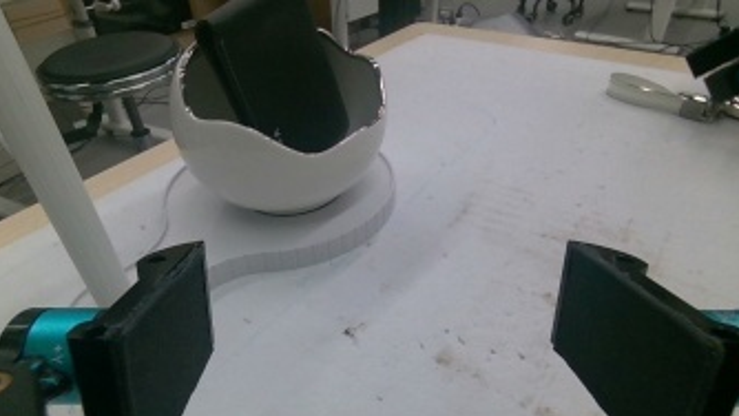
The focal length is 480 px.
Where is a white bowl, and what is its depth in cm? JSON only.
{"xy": [273, 180], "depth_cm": 27.3}
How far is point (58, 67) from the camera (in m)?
1.016
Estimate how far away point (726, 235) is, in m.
0.300
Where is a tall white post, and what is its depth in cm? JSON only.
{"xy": [94, 257], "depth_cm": 23.3}
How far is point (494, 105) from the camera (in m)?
0.465
